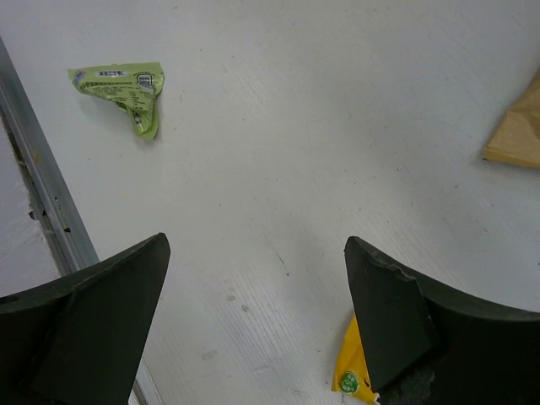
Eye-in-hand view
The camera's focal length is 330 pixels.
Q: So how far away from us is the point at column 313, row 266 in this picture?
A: 28.4 centimeters
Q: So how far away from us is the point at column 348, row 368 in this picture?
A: 24.6 centimeters
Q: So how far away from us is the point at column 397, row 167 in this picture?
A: 28.5 centimeters
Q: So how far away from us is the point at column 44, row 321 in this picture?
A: 6.8 centimeters
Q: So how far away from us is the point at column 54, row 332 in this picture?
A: 7.2 centimeters
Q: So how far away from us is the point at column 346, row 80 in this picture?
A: 30.9 centimeters
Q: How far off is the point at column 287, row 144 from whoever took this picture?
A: 30.9 centimeters
